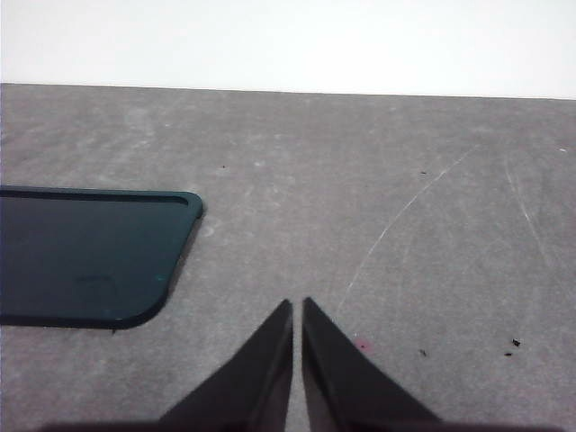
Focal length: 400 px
Query: Which is further off, point (463, 348) or the dark tray at (90, 252)?
Result: the dark tray at (90, 252)
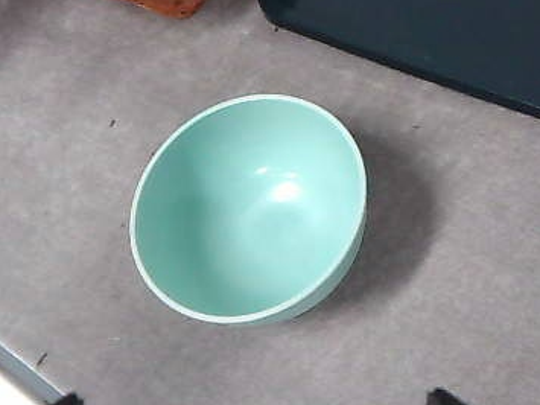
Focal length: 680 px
Query: Which is further off, the bowl at (250, 207) or point (113, 60)?
Result: point (113, 60)
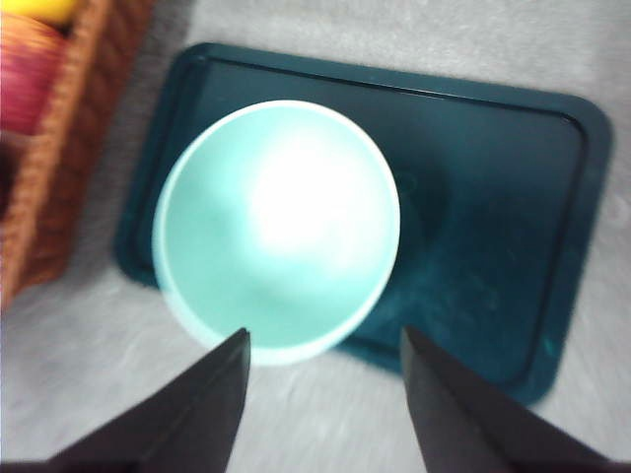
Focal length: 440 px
Query: Which is further off, point (129, 238) or point (161, 250)?
Result: point (129, 238)
